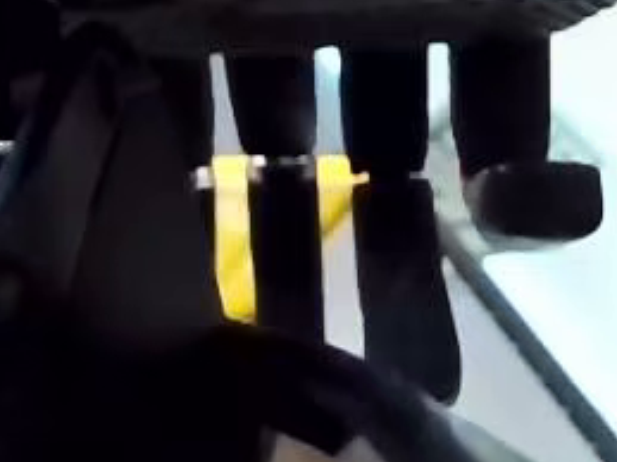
The range from the camera to the spot at pixel <13, 163> is 6 cm.
The range from the camera to the spot at pixel <327, 8> is 7 cm.
The range from the camera to the spot at pixel <206, 260> is 8 cm.
